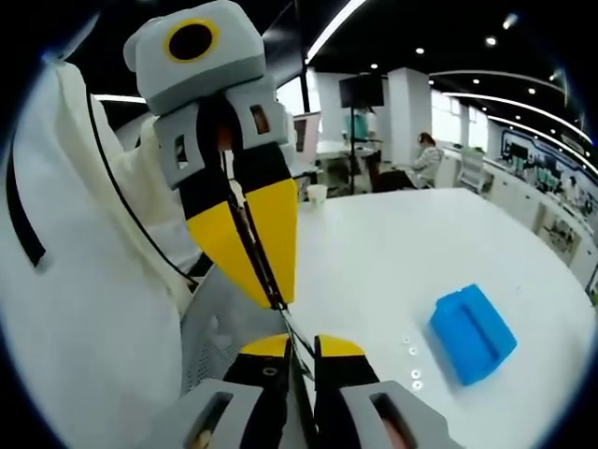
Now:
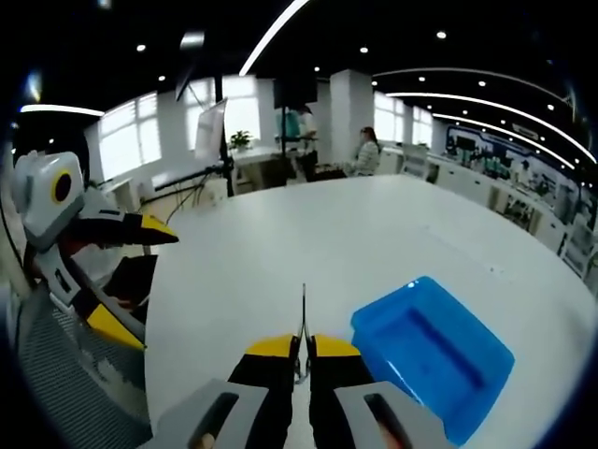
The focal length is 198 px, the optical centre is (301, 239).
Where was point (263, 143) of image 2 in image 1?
[327, 137]
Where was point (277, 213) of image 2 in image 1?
[370, 223]
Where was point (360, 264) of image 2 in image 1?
[434, 272]
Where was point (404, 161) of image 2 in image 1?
[461, 167]
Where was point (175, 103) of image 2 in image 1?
hidden
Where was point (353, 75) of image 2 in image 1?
[410, 73]
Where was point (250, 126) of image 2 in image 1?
hidden
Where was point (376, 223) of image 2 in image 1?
[443, 239]
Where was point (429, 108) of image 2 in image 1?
[484, 109]
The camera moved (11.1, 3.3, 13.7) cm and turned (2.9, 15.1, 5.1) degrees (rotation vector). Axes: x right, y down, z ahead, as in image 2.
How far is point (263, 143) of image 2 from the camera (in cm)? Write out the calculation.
Same point in image 1: (327, 137)
Lens distortion: too large to triangulate
Estimated depth ~ 408.9 cm
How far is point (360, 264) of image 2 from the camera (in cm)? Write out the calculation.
Same point in image 1: (434, 272)
Lens distortion: too large to triangulate
Estimated depth ~ 31.3 cm
